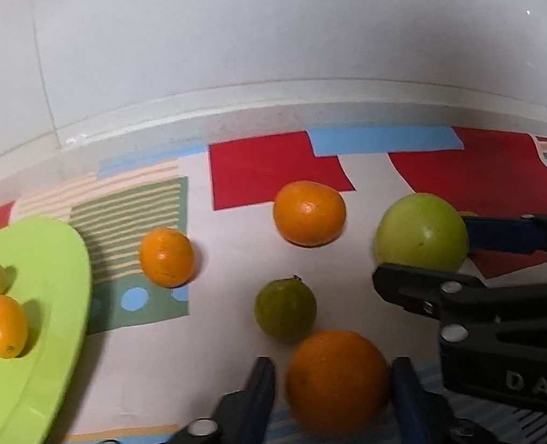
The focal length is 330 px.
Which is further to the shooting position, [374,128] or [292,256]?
[374,128]

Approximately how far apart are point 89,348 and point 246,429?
116 millimetres

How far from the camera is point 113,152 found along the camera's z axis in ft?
0.904

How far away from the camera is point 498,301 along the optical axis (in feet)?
0.269

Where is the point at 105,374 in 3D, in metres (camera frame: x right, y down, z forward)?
(-0.086, 0.069, 0.136)

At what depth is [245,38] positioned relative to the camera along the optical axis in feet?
0.843

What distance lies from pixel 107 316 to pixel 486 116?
410 mm

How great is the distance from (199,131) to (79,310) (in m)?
0.187

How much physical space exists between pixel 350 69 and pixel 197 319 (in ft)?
0.846

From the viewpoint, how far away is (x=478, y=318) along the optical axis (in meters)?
0.087

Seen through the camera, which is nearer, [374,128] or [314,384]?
[314,384]

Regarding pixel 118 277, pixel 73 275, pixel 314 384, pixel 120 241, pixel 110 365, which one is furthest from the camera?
pixel 120 241

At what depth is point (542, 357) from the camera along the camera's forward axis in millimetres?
54

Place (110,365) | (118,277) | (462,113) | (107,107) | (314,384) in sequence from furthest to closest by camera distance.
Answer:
1. (462,113)
2. (107,107)
3. (118,277)
4. (110,365)
5. (314,384)

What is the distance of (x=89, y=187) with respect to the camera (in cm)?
26.1

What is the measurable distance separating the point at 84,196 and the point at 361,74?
0.894 feet

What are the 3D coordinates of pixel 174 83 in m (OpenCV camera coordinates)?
(-0.091, -0.124, 0.269)

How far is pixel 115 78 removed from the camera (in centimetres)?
25.1

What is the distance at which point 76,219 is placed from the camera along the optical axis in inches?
9.31

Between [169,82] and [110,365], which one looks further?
[169,82]

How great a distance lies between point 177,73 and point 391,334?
264 mm

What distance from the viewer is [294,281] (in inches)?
5.76

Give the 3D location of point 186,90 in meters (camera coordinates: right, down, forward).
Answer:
(-0.081, -0.120, 0.276)
